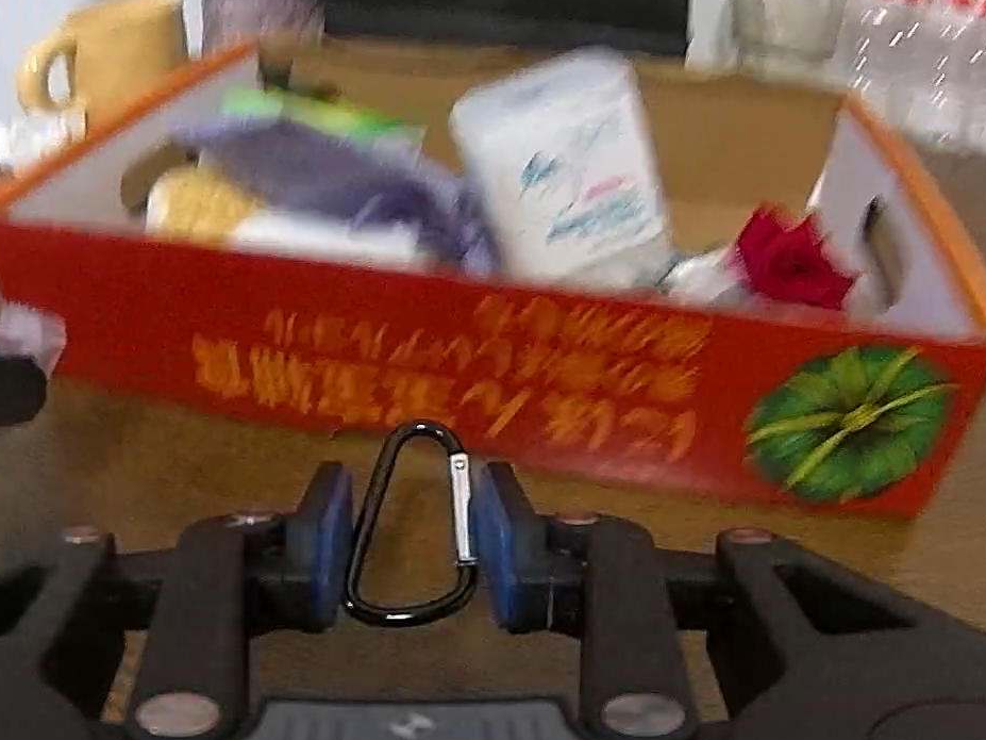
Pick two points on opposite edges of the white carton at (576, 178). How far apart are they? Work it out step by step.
True span: about 6.5 cm
Edge pixels: (484, 203), (655, 158)
Span in pixels = sqrt((655 - 484)^2 + (203 - 158)^2) = 177 px
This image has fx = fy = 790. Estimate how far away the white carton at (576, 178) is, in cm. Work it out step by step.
Distance = focal length * true span / span in pixels = 790 * 6.5 / 177 = 29.0 cm
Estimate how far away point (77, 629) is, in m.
0.070
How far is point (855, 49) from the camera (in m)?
0.482
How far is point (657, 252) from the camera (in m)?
0.292
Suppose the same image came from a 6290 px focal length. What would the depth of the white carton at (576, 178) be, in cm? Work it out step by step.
Distance = focal length * true span / span in pixels = 6290 * 6.5 / 177 = 231.0 cm
